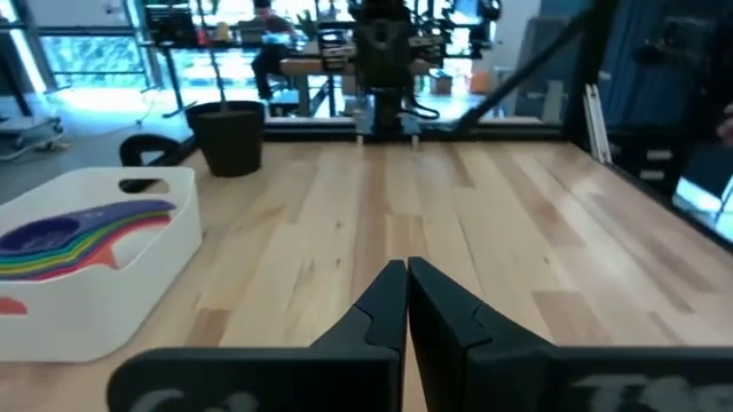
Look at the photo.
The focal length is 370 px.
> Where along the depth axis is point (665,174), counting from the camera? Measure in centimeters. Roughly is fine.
82
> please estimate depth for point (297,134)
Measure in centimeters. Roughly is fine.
77
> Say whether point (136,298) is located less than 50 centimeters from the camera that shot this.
yep
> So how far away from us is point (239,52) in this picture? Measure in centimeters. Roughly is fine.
322
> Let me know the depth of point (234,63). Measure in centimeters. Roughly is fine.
327
